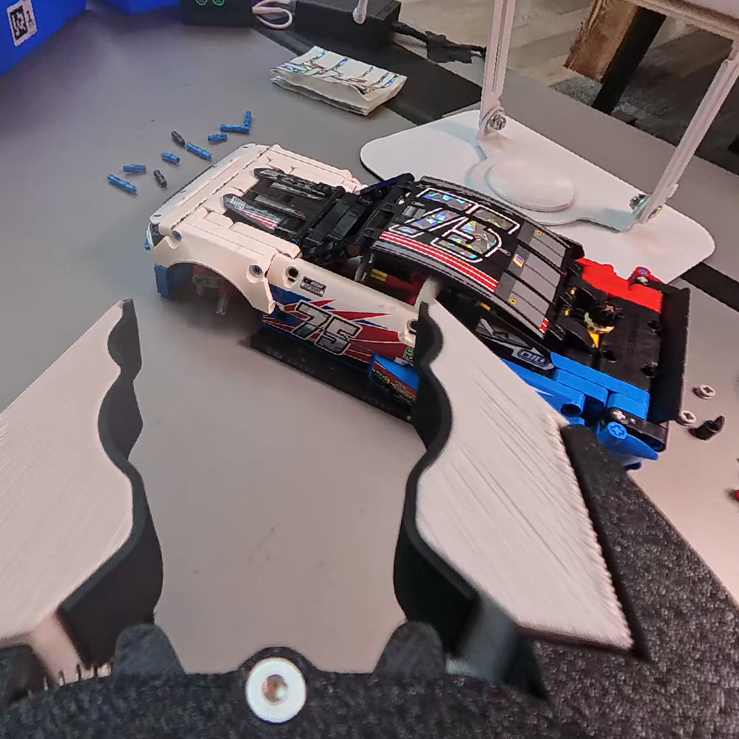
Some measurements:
Operator: Let me know the depth of the surface at column 423, row 604. Give it in mm. Digits only.
Robot: 77
Operator: Distance between the surface at column 423, row 604 and the surface at column 247, row 407 please
Give it in mm. Digits only.
Robot: 188
Operator: How far back from the lens is the surface at column 308, row 446 in mm? Digits only.
Robot: 246
Operator: Along the viewing direction, how far away is the surface at column 715, row 569 in mm? Digits only.
Robot: 253
Operator: Which one is more in the foreground, the surface at column 247, row 407 or the surface at column 344, row 103?
Robot: surface at column 247, row 407
Operator: What is the depth value of the surface at column 291, row 626 in mm? Digits only.
Robot: 197
Operator: How much distance separates the camera from the surface at column 526, row 415 in mm? Digits only.
Robot: 99
